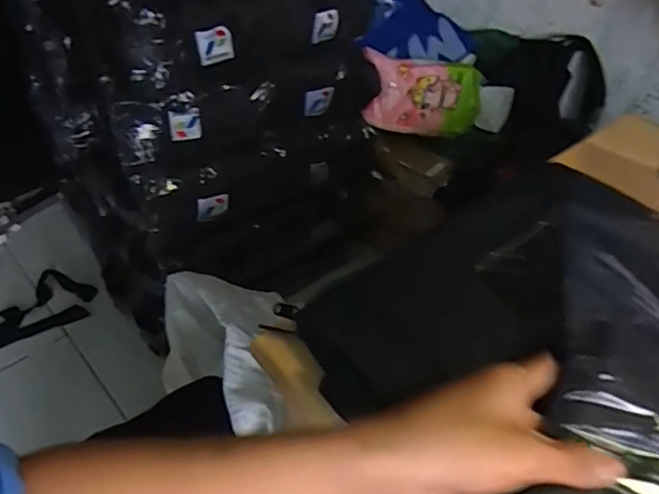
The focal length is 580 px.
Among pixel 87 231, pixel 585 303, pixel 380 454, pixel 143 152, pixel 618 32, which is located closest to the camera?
pixel 380 454

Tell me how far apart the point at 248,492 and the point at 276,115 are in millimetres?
886

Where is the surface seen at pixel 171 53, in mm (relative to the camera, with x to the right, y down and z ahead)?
(-248, -304, 877)

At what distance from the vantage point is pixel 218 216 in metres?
1.110

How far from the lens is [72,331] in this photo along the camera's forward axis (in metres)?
1.322

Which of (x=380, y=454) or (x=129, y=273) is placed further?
(x=129, y=273)

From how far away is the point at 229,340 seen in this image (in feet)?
2.440

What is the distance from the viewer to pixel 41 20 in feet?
3.354

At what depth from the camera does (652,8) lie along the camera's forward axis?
1.080 m

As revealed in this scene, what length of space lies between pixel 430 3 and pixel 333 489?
1.353 m

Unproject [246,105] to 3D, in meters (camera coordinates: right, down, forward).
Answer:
(-0.156, -0.266, 1.060)

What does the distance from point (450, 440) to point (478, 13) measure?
4.257 feet

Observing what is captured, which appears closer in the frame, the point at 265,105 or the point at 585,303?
the point at 585,303

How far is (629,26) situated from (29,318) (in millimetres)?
1435

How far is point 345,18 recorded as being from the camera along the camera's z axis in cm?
108.1

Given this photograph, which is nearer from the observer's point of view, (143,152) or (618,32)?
(143,152)

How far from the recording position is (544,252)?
0.513 meters

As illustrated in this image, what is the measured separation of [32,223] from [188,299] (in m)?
0.781

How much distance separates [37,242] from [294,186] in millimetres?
764

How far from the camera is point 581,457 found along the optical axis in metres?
0.307

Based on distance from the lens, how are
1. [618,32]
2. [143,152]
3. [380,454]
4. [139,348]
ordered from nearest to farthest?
[380,454] → [143,152] → [618,32] → [139,348]

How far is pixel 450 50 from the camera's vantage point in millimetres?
1334

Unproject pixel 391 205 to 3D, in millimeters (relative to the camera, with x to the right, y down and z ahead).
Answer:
(146, -98, 1353)
